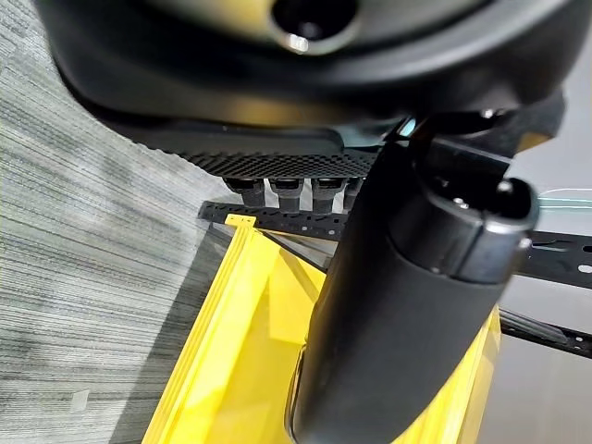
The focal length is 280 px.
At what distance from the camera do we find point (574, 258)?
0.273 metres

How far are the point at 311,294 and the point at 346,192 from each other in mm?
545

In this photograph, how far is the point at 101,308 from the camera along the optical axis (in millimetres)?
551

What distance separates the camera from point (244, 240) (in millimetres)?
525

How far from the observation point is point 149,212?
0.584m

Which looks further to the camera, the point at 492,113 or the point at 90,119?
the point at 90,119

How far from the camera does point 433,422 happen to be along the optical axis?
0.907ft

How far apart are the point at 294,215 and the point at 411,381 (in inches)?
16.60

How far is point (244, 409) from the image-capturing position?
57.5 centimetres

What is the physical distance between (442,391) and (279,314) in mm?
379

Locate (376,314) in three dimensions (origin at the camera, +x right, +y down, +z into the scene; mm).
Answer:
(15, 17, 62)

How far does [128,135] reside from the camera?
0.062m

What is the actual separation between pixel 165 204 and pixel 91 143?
16.4 cm

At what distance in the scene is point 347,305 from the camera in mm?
66

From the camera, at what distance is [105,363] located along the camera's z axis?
22.47 inches

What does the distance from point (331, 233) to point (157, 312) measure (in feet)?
1.492

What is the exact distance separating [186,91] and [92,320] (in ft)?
2.162

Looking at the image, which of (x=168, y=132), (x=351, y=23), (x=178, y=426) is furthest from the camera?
(x=178, y=426)

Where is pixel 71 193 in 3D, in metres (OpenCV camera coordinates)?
(-0.416, -0.078, 0.491)

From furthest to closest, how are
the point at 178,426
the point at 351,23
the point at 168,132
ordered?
the point at 178,426 > the point at 168,132 > the point at 351,23

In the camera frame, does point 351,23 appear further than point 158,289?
No

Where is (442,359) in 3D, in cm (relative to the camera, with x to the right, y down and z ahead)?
(3.1, 2.8, 6.6)

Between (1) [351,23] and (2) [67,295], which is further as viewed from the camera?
(2) [67,295]
